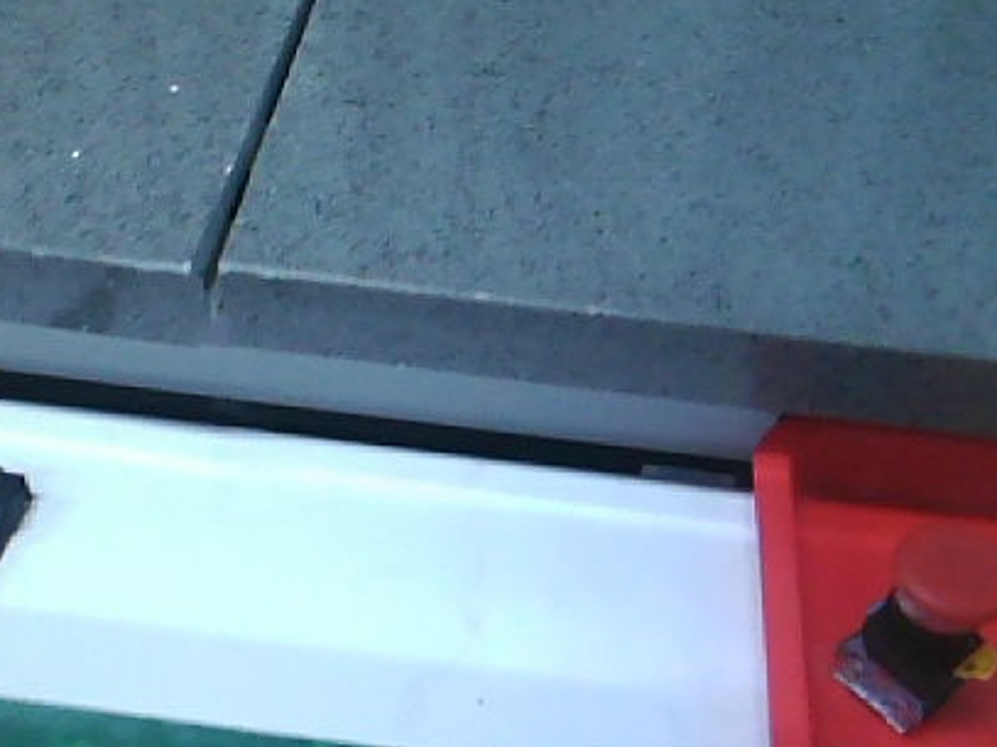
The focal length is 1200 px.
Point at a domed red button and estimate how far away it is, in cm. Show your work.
Location: (954, 576)
Edges: (956, 525), (956, 633)
Size in the image = 633 - 525 = 108 px
True size ~ 3.5 cm
Depth = focal length * true size / size in the image = 1200 * 3.5 / 108 = 38.9 cm
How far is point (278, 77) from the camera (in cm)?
51.4
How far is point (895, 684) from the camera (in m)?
0.417
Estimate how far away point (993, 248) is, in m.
0.447
